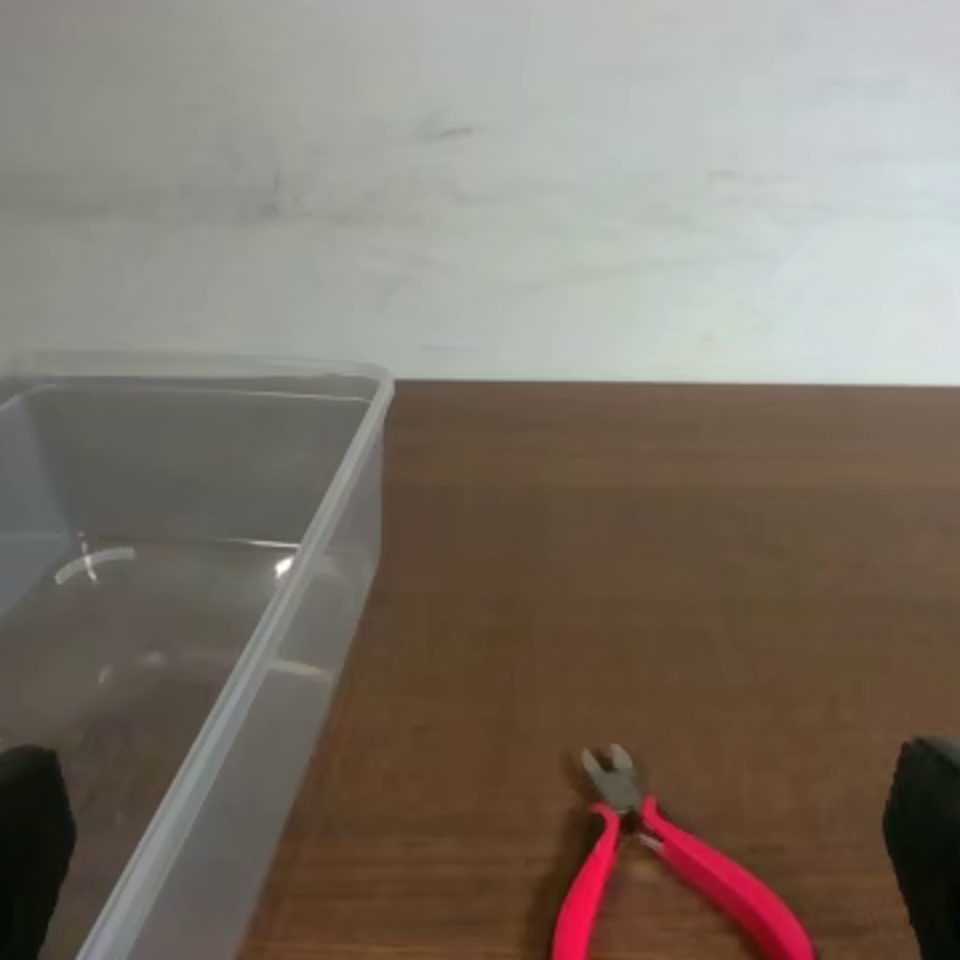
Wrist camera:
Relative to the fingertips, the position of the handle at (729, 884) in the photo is lower.
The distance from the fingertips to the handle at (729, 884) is 8.3 in.
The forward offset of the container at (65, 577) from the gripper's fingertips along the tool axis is 11.3 in.
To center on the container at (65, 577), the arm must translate left.
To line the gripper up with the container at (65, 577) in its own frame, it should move 8.1 in left and 6.1 in down.
